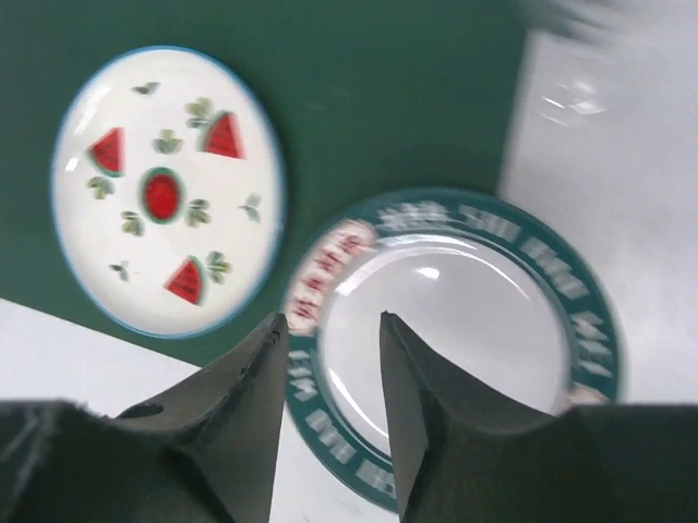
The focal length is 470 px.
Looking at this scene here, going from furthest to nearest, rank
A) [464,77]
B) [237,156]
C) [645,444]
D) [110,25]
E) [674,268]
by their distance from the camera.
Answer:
[110,25] → [237,156] → [464,77] → [674,268] → [645,444]

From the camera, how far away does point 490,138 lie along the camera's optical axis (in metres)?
0.270

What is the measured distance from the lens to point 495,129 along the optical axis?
26.9 cm

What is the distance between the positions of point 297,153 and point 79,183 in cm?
18.8

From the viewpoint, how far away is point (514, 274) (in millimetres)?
268

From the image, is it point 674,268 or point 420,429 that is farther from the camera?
point 674,268

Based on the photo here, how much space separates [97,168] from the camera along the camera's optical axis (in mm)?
360

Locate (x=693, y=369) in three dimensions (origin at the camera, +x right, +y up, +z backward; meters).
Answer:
(0.180, -0.057, -0.248)

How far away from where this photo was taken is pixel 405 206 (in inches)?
10.79

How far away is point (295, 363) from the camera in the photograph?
12.11 inches

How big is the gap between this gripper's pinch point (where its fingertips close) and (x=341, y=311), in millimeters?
158

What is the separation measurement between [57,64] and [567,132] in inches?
15.24

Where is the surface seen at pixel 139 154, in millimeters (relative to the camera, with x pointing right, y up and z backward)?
(-156, 80, -346)

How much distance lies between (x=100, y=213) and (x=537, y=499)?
38.9cm

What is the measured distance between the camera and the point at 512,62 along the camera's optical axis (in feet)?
0.863

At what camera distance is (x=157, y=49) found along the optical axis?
1.058ft

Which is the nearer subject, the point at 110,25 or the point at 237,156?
the point at 237,156

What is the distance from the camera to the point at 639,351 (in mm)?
256

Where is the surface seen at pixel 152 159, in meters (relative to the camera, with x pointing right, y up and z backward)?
(-0.145, 0.075, -0.342)

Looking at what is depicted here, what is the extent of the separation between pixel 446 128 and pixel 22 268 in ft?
1.266

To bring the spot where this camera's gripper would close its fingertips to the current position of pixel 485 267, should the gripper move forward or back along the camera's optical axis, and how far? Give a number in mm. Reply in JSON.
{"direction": "forward", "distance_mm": 125}

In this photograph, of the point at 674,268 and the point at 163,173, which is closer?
the point at 674,268

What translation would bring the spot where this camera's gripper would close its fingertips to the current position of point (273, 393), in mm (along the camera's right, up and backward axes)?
(-12, -11, 42)

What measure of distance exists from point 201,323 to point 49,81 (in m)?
0.243

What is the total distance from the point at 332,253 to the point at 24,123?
308 millimetres

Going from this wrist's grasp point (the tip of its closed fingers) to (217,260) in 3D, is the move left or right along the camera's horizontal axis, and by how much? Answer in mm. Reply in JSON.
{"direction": "left", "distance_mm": 88}

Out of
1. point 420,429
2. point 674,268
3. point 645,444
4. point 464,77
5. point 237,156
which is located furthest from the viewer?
point 237,156
